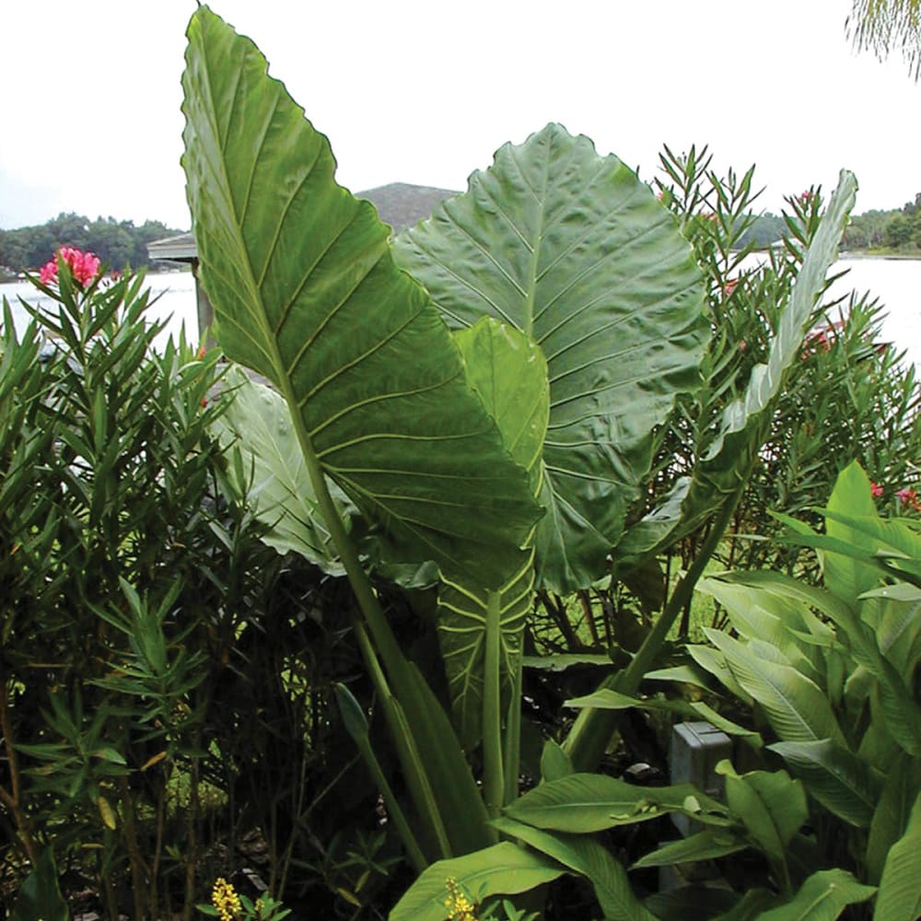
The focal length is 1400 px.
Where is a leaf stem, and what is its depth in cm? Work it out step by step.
Position in the image: (632, 676)
Edge pixels: (574, 764), (745, 477)
Size in the image = √((745 − 574)² + (764 − 477)²) = 334 px
Physical size ≈ 79.2 cm
Depth = focal length × physical size ÷ size in the image = 1400 × 79.2 ÷ 334 = 332.0 cm
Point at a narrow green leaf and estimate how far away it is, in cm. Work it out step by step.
Position in the image: (754, 397)
Edge pixels: (635, 560), (856, 184)
Size in the image = √((856 − 635)² + (560 − 184)²) = 436 px
Physical size ≈ 99.4 cm
Depth = focal length × physical size ÷ size in the image = 1400 × 99.4 ÷ 436 = 319.2 cm
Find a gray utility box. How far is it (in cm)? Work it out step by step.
Position in the image: (705, 777)
Edge pixels: (686, 884), (701, 722)
Size in the image = √((701 − 686)² + (884 − 722)²) = 163 px
Physical size ≈ 37.9 cm
Depth = focal length × physical size ÷ size in the image = 1400 × 37.9 ÷ 163 = 325.5 cm
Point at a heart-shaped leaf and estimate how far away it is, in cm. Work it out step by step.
Position in the image: (582, 320)
Edge pixels: (534, 135), (604, 570)
Size in the image = √((604 − 534)² + (570 − 135)²) = 441 px
Physical size ≈ 111.4 cm
Depth = focal length × physical size ÷ size in the image = 1400 × 111.4 ÷ 441 = 353.7 cm
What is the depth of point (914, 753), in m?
2.788
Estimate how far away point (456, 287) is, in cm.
361.6
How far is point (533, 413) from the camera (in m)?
3.005
